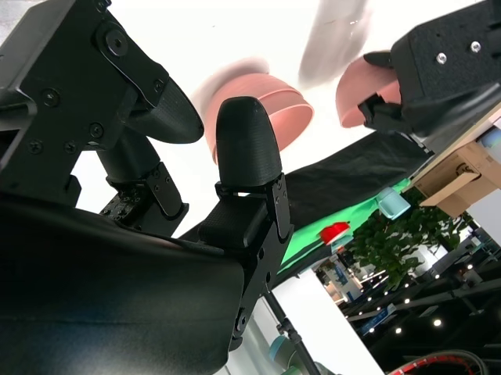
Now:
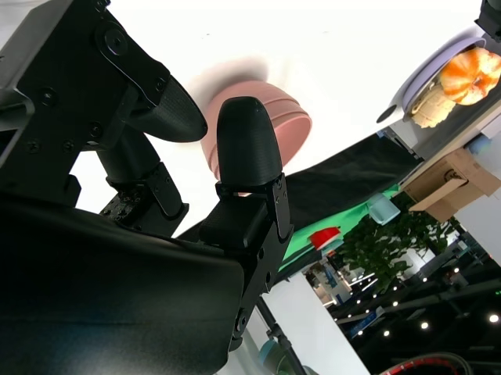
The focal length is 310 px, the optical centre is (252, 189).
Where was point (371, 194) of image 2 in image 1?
[380, 188]
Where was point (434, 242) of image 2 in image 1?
[447, 238]
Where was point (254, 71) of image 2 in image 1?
[257, 64]
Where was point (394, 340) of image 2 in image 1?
[407, 337]
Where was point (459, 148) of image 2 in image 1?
[471, 141]
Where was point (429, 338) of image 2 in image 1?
[442, 336]
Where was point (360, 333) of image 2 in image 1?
[371, 330]
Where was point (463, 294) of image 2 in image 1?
[477, 291]
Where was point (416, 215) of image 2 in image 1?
[428, 210]
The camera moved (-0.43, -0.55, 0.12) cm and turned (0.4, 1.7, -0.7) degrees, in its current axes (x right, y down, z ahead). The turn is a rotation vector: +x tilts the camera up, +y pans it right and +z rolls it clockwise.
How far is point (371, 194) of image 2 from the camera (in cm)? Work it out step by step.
Same point in image 1: (380, 188)
Lens distortion: small
Without the rotation = (380, 188) rotated by (-0.4, -1.7, 0.7) degrees = (369, 192)
Shift in x = 369 - 371 = -2 px, too small to triangulate
Depth by eye ~ 97.9 cm
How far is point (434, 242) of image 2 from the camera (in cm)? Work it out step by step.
Same point in image 1: (447, 238)
Lens distortion: small
Without the rotation = (447, 238) rotated by (-0.4, -1.7, 0.7) degrees = (434, 242)
Shift in x = 434 - 434 = 0 px, too small to triangulate
Depth by eye ~ 378.5 cm
